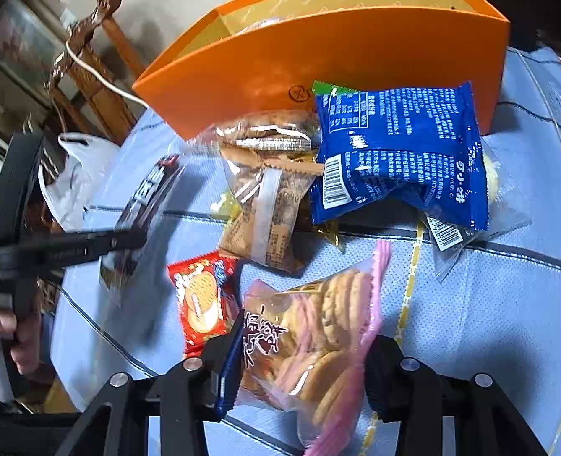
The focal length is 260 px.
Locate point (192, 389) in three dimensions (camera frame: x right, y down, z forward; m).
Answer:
(-0.029, 0.049, 0.066)

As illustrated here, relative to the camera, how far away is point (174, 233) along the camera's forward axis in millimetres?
256

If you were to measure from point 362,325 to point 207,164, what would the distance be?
0.24m

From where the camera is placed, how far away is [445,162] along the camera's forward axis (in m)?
0.12

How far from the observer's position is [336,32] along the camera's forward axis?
13.7 cm

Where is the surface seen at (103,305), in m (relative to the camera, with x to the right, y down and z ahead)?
(-0.243, 0.097, 0.279)

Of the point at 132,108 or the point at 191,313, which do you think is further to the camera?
the point at 132,108

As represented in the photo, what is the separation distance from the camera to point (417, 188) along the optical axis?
0.13 m

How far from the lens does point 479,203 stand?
0.12 m

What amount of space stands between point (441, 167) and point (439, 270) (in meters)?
0.07

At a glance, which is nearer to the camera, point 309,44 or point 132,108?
point 309,44

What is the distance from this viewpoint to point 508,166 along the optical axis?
0.15 meters

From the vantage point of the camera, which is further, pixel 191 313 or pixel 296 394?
pixel 191 313

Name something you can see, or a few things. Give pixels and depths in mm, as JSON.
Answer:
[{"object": "brown wrapped snack", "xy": [264, 207], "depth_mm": 165}, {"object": "pink-edged biscuit bag", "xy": [318, 333], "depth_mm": 96}, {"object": "blue packet", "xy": [398, 153], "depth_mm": 129}, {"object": "small red cracker packet", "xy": [203, 300], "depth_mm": 184}, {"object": "orange box", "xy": [259, 77], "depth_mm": 192}]

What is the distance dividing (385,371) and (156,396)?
0.08m

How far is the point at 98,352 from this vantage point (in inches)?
10.04

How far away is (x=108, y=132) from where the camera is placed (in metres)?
0.69

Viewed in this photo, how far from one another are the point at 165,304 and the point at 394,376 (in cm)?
22.4
